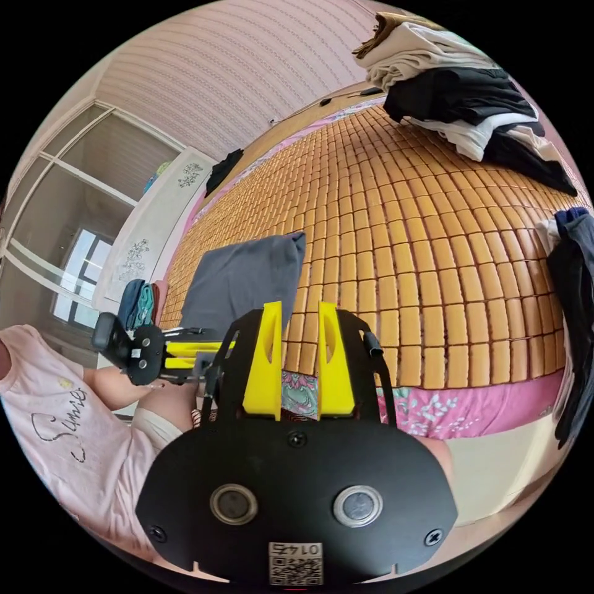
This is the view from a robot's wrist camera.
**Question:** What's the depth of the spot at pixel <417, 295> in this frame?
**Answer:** 14.7cm

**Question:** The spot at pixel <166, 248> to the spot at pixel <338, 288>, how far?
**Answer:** 149.3cm

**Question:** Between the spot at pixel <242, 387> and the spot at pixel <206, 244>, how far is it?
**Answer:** 68.9cm

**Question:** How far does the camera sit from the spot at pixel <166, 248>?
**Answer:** 111.9cm

